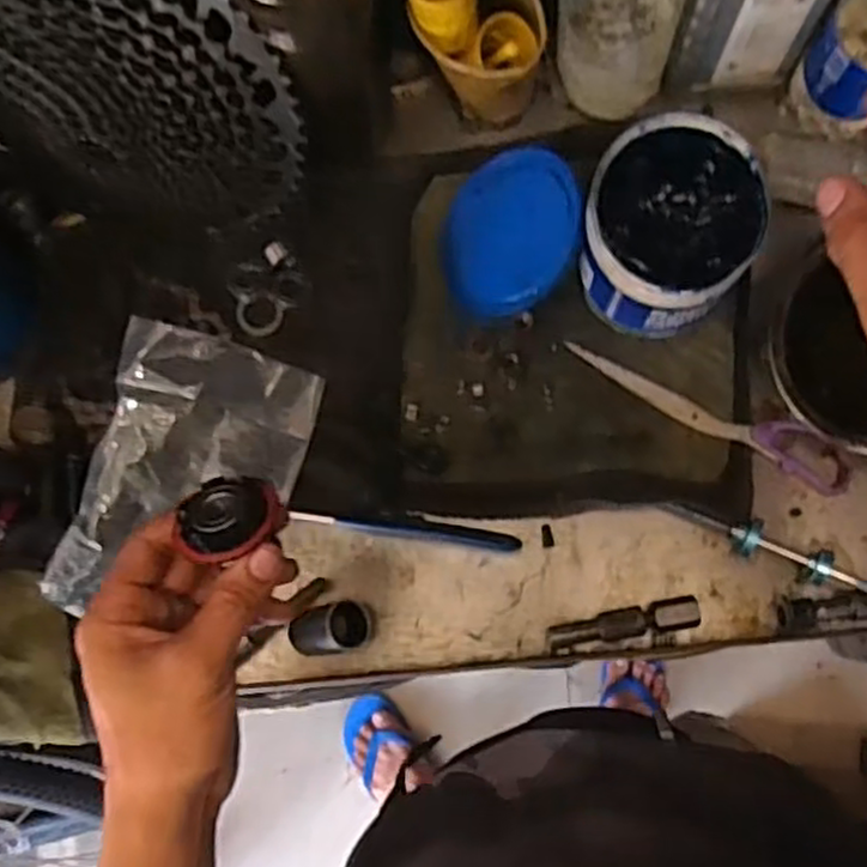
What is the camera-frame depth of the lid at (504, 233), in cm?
54.1
